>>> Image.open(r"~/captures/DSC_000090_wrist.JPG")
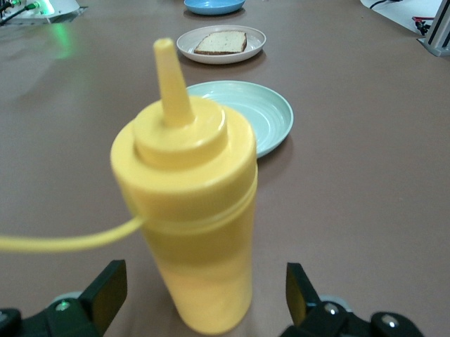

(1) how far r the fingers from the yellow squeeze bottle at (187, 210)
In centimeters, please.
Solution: About 7.9 centimeters from the yellow squeeze bottle at (187, 210).
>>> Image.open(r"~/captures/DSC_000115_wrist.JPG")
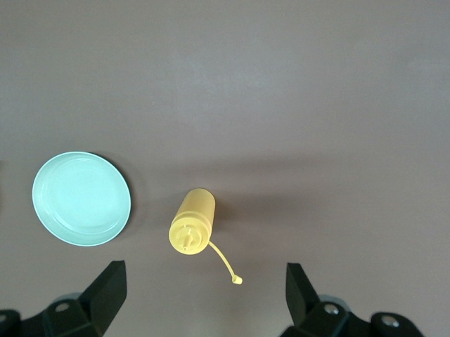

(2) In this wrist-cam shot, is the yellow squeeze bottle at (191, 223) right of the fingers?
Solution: no
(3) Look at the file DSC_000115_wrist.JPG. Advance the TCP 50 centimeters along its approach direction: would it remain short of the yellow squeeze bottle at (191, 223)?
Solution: no
